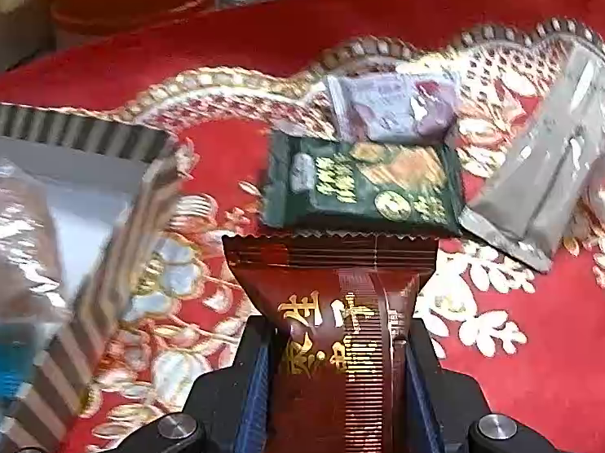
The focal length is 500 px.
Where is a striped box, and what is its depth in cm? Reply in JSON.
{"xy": [112, 246], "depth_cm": 15.2}
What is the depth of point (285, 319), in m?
0.106
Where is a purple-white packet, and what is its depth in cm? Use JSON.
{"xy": [395, 103], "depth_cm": 25.8}
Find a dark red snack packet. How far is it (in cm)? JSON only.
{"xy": [336, 336], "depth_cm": 10.4}
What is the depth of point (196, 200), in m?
0.222
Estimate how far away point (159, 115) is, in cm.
26.7
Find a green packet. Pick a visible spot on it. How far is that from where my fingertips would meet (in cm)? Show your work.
Where the fingertips would meet: at (330, 346), depth: about 13.1 cm
Green packet: at (364, 181), depth: about 22.5 cm
Forward = object depth - fingertip depth = 22.5 - 13.1 = 9.4 cm
Right of the fingertips: about 1.5 cm
Down from the fingertips: about -5.0 cm
Total distance = sqrt(forward^2 + right^2 + down^2) = sqrt(9.4^2 + 1.5^2 + (-5.0)^2) = 10.8 cm
